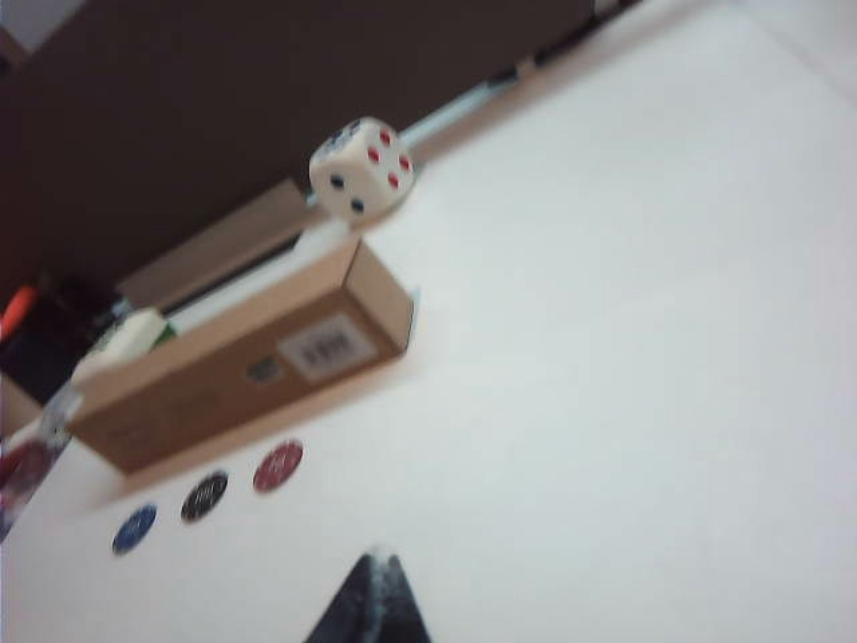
[request] Grasp planning: width of the box located at column 335, row 320?
Options: 0.04 m | 0.08 m
[reply] 0.08 m
